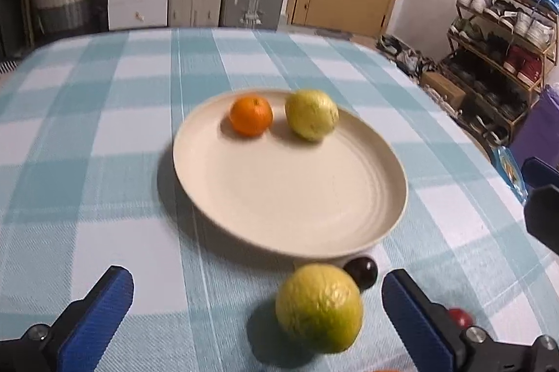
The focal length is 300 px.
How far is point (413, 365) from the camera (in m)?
0.149
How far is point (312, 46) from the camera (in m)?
0.500
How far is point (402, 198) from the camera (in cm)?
22.1
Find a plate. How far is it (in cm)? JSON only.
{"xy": [293, 197], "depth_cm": 23.5}
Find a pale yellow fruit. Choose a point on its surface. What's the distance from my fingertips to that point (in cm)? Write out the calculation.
Where the fingertips would meet: at (257, 260), depth ≈ 13.1 cm
Pale yellow fruit: at (312, 114), depth ≈ 25.5 cm
Ahead = object depth - fingertip depth = 25.5 - 13.1 = 12.4 cm
Right of the fingertips ≈ 4.8 cm
Down from the fingertips ≈ -9.5 cm
Distance = √(ahead² + right² + down²) = √(12.4² + 4.8² + (-9.5)²) = 16.3 cm
